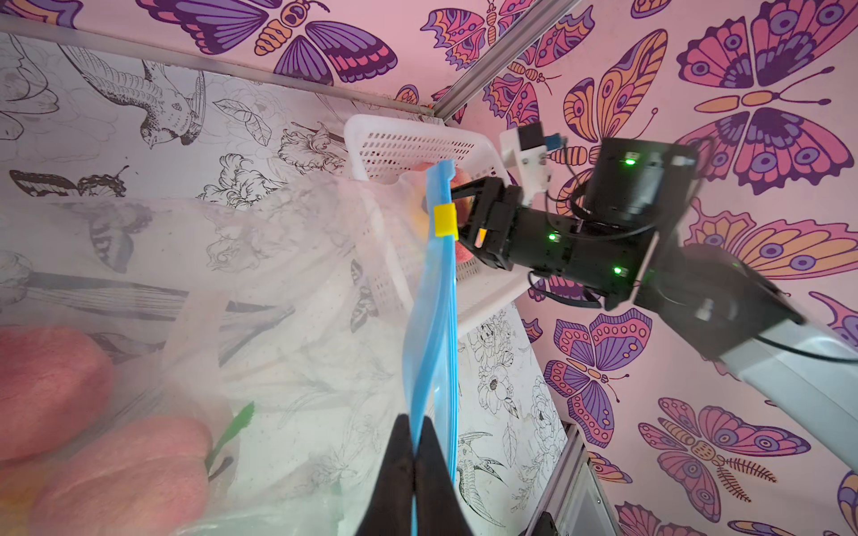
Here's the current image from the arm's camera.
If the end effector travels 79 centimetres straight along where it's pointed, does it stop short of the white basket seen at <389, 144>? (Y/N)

N

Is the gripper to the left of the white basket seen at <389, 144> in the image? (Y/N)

N

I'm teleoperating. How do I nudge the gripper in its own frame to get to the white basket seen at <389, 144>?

3.5 centimetres left, 3.9 centimetres up and 36.4 centimetres forward

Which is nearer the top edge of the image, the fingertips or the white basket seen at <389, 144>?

the white basket seen at <389, 144>

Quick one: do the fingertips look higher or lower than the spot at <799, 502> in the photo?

higher

